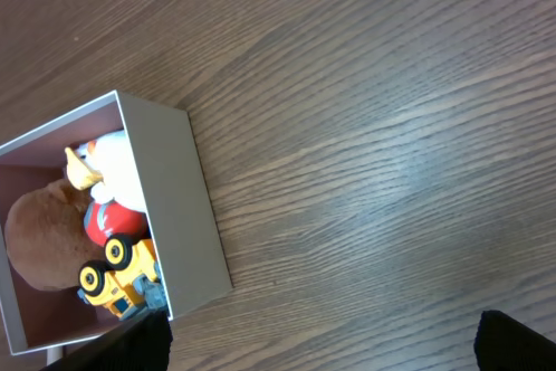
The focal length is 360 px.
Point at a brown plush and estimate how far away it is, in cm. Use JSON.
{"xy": [50, 246], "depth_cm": 34.5}
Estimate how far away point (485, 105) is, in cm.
29.5
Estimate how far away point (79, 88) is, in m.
0.427
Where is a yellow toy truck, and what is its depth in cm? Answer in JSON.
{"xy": [121, 286], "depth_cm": 33.8}
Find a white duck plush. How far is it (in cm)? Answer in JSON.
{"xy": [101, 162], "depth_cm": 34.5}
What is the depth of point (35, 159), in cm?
38.1
